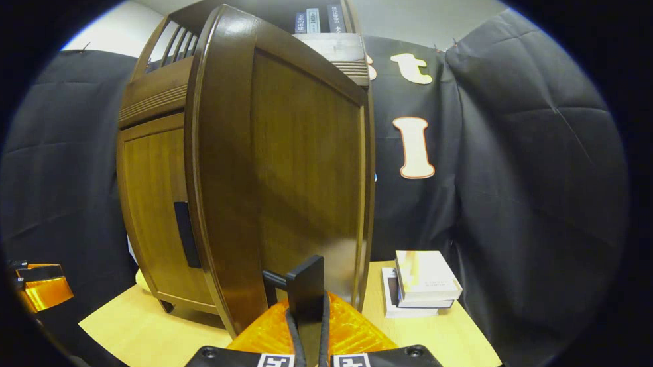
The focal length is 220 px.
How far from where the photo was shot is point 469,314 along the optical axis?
54.7cm

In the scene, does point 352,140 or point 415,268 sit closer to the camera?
point 352,140

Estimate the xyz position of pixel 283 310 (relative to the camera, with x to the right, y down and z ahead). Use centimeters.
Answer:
(-2.4, 8.3, 10.1)

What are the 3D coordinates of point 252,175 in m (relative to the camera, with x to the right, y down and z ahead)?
(-0.048, -0.006, 0.132)

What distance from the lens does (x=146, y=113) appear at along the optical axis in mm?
281

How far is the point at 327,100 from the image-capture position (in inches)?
8.20

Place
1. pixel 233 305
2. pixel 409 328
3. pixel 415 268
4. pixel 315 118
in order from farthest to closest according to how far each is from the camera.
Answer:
1. pixel 415 268
2. pixel 409 328
3. pixel 315 118
4. pixel 233 305

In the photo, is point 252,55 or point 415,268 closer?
point 252,55

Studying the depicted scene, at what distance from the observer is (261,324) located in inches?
3.29

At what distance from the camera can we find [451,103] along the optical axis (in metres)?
0.835

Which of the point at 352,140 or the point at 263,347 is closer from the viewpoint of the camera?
the point at 263,347

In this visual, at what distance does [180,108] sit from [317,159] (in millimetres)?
292

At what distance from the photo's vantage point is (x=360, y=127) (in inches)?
11.48

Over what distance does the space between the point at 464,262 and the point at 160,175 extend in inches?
41.08

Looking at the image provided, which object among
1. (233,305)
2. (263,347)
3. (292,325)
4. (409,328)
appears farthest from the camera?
(409,328)

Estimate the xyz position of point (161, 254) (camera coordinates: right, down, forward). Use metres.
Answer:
(-0.338, 0.156, 0.315)

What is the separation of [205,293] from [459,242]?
93.4 centimetres

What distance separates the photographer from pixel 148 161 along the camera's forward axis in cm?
29.1

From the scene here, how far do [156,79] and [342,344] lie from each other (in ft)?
1.731

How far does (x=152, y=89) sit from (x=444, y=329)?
88.9cm

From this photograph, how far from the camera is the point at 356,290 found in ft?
1.069

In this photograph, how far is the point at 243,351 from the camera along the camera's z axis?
0.053 metres

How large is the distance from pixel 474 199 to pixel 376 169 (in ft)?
1.409
